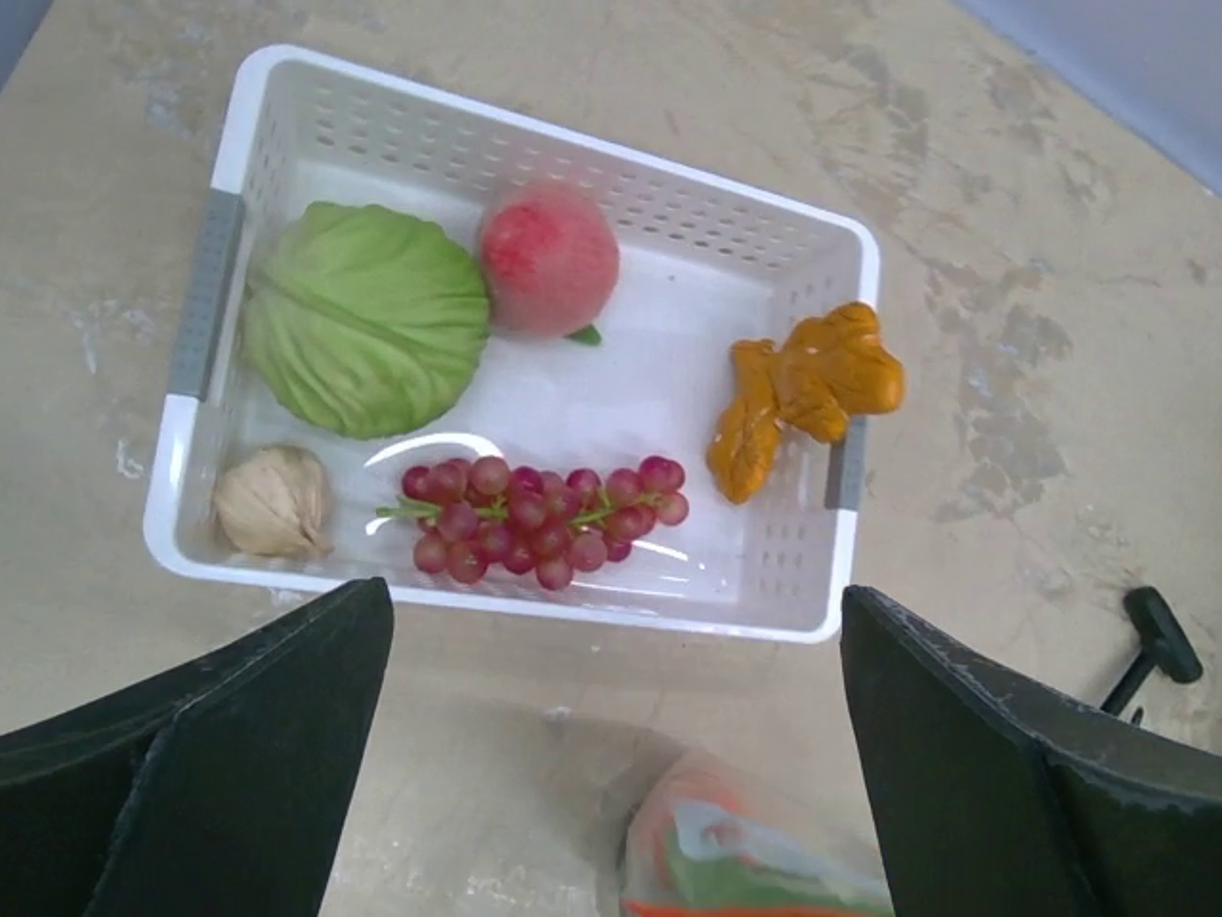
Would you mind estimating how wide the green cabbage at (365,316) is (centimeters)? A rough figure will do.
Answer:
9 centimeters
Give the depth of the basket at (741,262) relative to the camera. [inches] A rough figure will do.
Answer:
18 inches
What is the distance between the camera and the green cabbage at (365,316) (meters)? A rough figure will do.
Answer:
0.32 meters
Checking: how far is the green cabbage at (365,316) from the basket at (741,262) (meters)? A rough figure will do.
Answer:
0.22 meters
